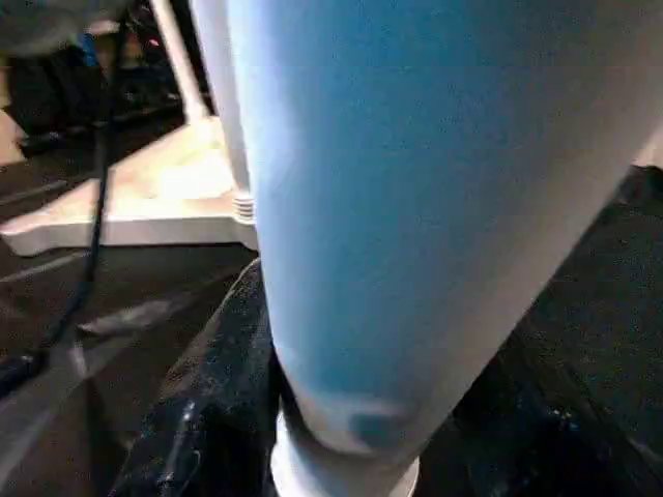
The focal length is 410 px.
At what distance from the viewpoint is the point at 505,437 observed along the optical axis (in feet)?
0.237

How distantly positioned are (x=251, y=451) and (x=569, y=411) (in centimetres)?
5.1

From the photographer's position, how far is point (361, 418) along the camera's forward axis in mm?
74

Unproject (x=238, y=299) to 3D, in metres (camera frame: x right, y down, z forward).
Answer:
(-0.018, 0.009, 0.081)

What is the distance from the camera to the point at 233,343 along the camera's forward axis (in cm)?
7.1

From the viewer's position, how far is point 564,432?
0.061 metres

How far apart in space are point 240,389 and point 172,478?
0.049 feet

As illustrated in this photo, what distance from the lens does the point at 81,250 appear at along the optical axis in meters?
0.571

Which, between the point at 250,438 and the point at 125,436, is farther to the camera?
the point at 125,436

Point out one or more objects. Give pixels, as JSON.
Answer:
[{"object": "leg", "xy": [414, 207]}]

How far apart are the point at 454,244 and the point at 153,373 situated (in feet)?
1.158

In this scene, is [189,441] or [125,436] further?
[125,436]

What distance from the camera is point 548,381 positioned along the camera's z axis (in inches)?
2.64

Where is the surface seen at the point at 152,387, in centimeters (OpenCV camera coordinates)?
(-14.5, 10.8, 32.9)

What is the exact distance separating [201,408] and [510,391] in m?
0.051

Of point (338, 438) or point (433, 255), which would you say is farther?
point (338, 438)

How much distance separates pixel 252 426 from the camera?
0.065 metres

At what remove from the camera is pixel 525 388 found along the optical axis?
0.068 metres
